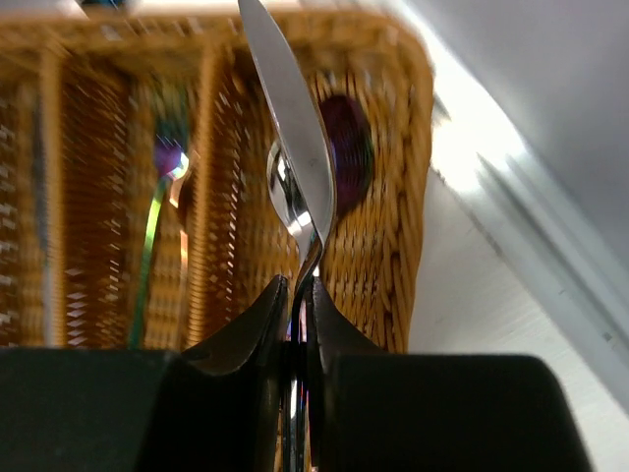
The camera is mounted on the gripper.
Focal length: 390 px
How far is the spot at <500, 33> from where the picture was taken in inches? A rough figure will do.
About 8in
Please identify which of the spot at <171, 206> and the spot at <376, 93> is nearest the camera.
The spot at <376, 93>
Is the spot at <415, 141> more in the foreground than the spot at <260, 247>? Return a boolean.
True
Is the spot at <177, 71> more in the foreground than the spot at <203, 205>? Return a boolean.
False
